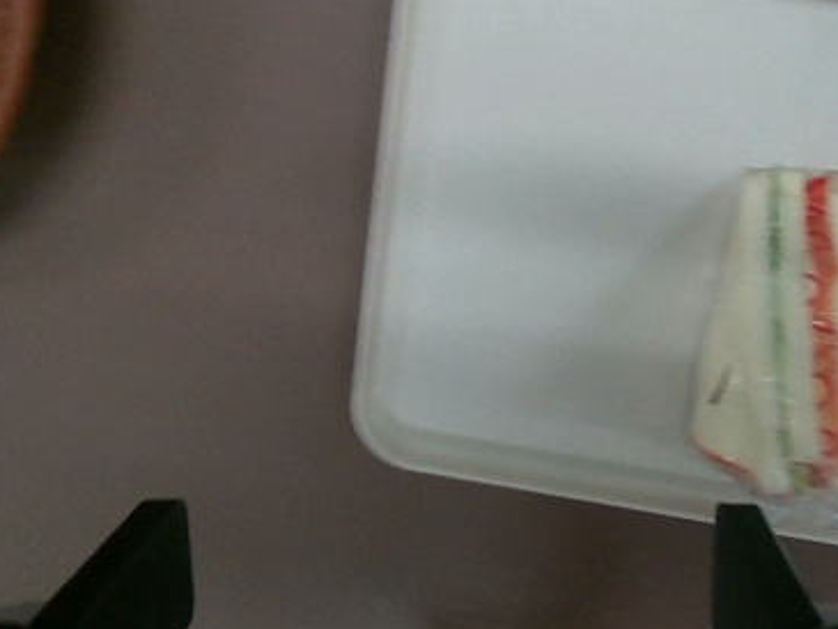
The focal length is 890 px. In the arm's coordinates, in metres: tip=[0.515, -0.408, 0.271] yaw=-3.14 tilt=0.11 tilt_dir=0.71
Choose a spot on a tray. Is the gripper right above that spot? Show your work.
Tray: pixel (545, 191)
Where the gripper would land: (543, 205)
Error right in the image: about 0.000 m
Error up in the image: about 0.007 m
Image right, in the arm's axes = (cos(yaw), sin(yaw)) = (cos(-3.14), sin(-3.14)) = (-1.000, -0.002)
Image up, in the arm's axes = (-sin(yaw), cos(yaw)) = (0.002, -1.000)
Move = error right * image right + error up * image up = 0.000 * (-1.000, -0.002) + 0.007 * (0.002, -1.000) = (0.000, -0.007) m
Goal = tip + move = (0.515, -0.408) + (0.000, -0.007) = (0.515, -0.415) m
Distance to move = sqrt(0.000^2 + (-0.007)^2) = 0.007 m
Lined up (within 0.02 m)? 0.007 < 0.02, so yes
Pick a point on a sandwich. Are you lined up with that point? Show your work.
Sandwich: pixel (793, 331)
Where the gripper would land: (543, 205)
Error right in the image: about 0.106 m
Error up in the image: about -0.039 m
Image right, in the arm's axes = (cos(yaw), sin(yaw)) = (cos(-3.14), sin(-3.14)) = (-1.000, -0.002)
Image up, in the arm's axes = (-sin(yaw), cos(yaw)) = (0.002, -1.000)
Move = error right * image right + error up * image up = 0.106 * (-1.000, -0.002) + (-0.039) * (0.002, -1.000) = (-0.106, 0.039) m
Goal = tip + move = (0.515, -0.408) + (-0.106, 0.039) = (0.409, -0.369) m
Distance to move = sqrt((-0.106)^2 + 0.039^2) = 0.113 m
Lined up (within 0.02 m)? 0.113 >= 0.02, so no
